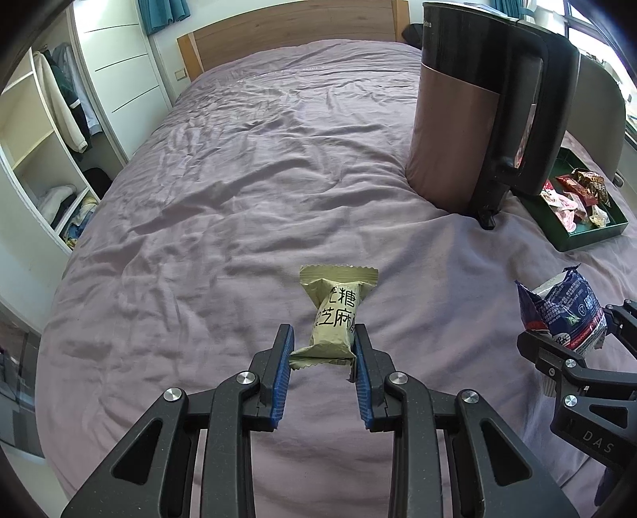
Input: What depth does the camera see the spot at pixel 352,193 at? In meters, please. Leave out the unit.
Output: 0.260
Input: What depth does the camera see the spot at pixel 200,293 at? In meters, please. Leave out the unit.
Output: 0.219
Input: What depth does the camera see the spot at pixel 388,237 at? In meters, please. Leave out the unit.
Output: 0.222
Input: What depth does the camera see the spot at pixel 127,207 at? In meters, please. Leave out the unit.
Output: 0.361
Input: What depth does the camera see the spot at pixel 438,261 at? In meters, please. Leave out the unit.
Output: 0.199
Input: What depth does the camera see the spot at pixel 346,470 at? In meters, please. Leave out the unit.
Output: 0.120
